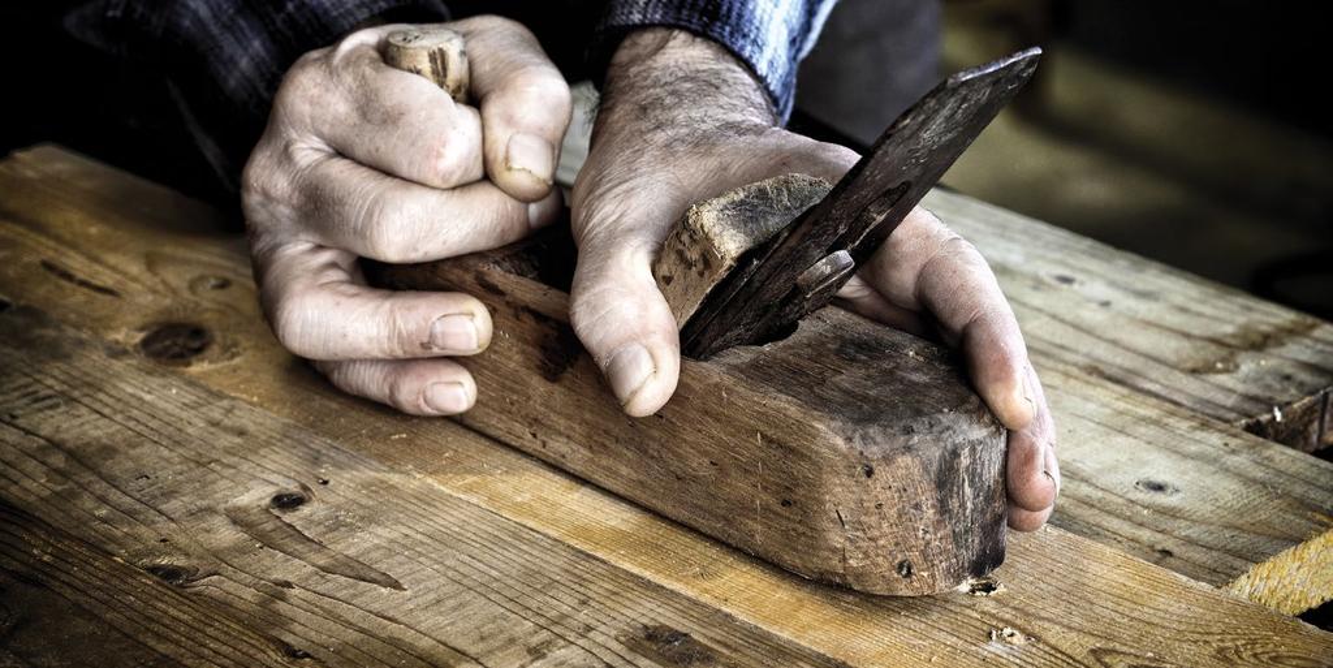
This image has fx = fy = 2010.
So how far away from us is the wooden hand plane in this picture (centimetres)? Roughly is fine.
Looks like 62 cm.

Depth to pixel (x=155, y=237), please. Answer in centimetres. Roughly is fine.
83 cm from the camera.

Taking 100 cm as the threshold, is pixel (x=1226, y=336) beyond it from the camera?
No.

